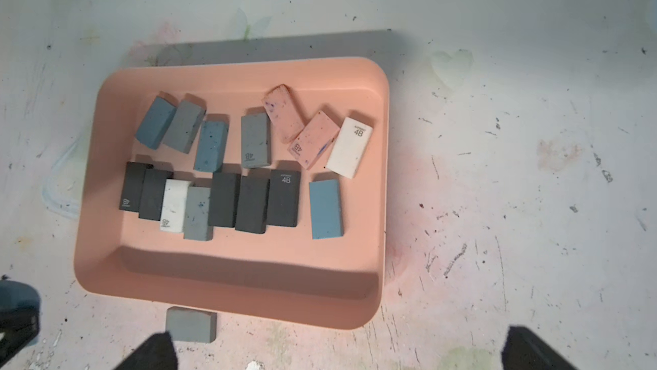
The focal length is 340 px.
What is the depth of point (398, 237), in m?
0.28
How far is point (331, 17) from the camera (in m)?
0.33
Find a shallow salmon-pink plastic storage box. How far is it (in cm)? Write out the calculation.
Pixel: (280, 274)
Edge pixels: (88, 158), (385, 198)
Size in pixels = sqrt((385 - 88)**2 + (198 - 158)**2) = 300 px
Actual size ~ 27.5 cm
Distance from the camera = focal length * actual size / size in pixels = 340 * 27.5 / 300 = 31.2 cm
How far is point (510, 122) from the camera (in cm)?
27.3
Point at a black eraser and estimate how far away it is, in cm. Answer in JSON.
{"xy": [283, 183], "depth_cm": 29.5}
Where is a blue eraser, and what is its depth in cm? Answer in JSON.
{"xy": [324, 190], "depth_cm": 28.7}
